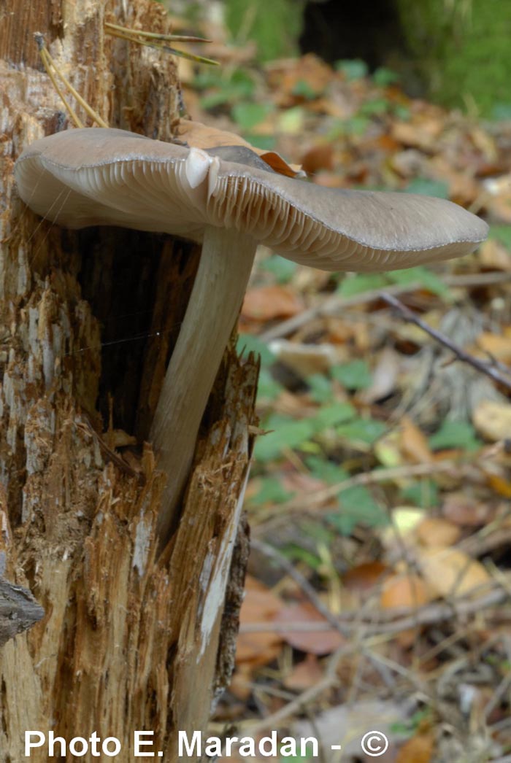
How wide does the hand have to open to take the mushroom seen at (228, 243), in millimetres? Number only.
94

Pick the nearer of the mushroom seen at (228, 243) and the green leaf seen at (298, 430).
mushroom

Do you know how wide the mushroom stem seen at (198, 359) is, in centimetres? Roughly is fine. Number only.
1

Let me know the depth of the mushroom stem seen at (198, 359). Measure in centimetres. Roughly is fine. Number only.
26

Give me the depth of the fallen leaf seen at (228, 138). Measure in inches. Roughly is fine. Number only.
10

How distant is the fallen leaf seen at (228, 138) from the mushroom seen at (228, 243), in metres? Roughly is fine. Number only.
0.03

